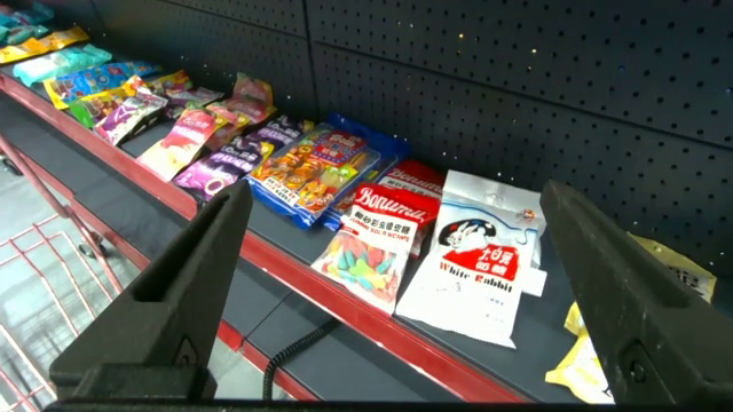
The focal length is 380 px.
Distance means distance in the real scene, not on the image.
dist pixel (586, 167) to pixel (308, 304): 26.4 in.
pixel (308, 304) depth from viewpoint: 36.5 in.
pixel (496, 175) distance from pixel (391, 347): 12.7 in.
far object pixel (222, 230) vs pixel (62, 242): Pixel (62, 242).
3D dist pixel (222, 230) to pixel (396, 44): 21.1 in.
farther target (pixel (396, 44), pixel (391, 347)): Pixel (396, 44).
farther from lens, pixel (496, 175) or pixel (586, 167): Pixel (496, 175).
